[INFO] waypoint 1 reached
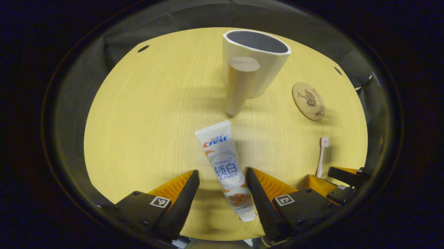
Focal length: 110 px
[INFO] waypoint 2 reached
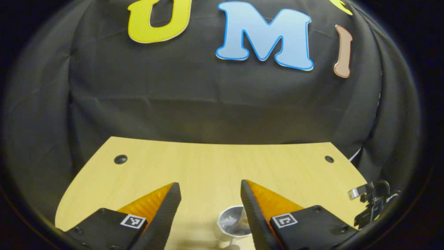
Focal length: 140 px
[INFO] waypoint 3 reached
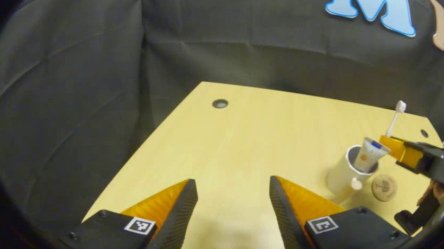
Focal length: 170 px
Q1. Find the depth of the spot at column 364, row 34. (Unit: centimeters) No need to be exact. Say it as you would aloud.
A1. thirty-seven centimetres

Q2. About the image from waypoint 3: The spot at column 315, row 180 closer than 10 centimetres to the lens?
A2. no

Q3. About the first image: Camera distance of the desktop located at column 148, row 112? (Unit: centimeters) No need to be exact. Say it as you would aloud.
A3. fifteen centimetres

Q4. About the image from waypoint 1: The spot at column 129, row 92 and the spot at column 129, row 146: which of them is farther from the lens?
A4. the spot at column 129, row 92

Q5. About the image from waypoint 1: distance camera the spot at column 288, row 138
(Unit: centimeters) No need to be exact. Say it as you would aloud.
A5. fifteen centimetres

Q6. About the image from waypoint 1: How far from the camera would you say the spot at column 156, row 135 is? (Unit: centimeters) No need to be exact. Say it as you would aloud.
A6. fourteen centimetres

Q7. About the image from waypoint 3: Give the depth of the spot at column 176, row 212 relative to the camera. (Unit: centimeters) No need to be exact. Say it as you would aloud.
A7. nine centimetres

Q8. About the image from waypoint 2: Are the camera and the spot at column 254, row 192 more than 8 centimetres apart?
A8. yes

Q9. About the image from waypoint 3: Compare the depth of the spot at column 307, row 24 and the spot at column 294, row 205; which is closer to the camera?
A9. the spot at column 294, row 205

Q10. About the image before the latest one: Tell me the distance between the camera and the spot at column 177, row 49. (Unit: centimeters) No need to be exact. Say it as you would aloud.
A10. forty-three centimetres

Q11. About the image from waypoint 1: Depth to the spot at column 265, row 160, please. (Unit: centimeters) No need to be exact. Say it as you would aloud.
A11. fourteen centimetres

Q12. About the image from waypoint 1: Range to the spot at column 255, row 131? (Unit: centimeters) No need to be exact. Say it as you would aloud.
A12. fifteen centimetres

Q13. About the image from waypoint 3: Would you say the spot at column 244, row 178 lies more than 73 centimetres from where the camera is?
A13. no

